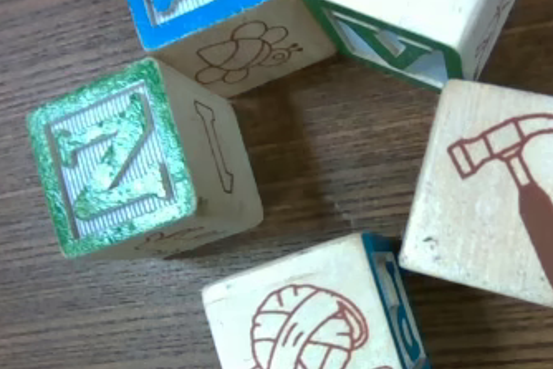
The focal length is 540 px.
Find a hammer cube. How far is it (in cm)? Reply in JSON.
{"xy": [530, 153], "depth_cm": 7.9}
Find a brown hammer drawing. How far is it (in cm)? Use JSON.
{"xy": [497, 144], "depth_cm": 8.0}
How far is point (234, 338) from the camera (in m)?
0.091
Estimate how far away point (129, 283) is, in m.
0.130
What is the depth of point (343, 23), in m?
0.094
